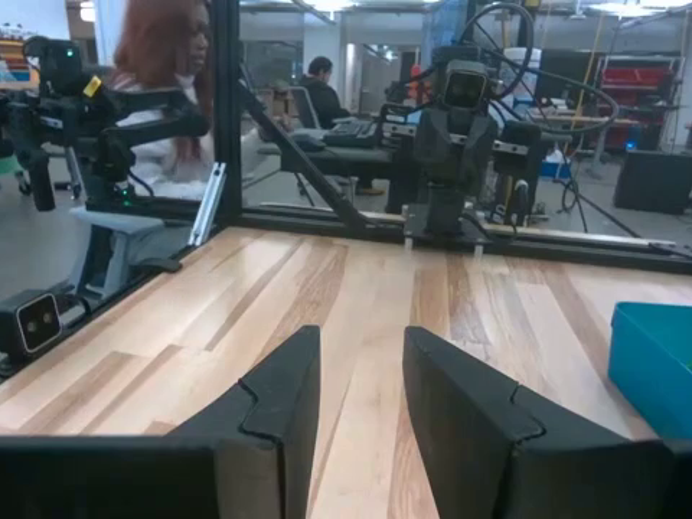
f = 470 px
Find the distance between the spot at pixel (440,49) and the camera. Round it. Don't use digits.
=> Fifty-nine centimetres.
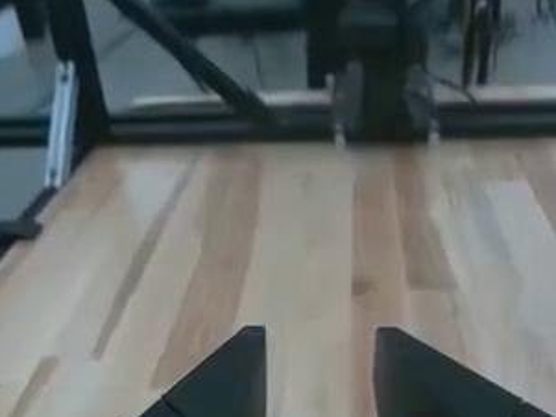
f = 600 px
Find the distance between the spot at pixel (388,111) and the camera. Round it. Don't use digits.
=> Seventy centimetres.
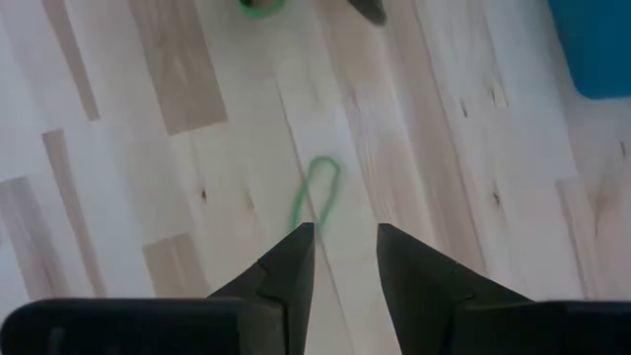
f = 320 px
Find the distance between the spot at pixel (218,121) and the camera. Round it. Don't use digits.
=> Twenty-four centimetres.
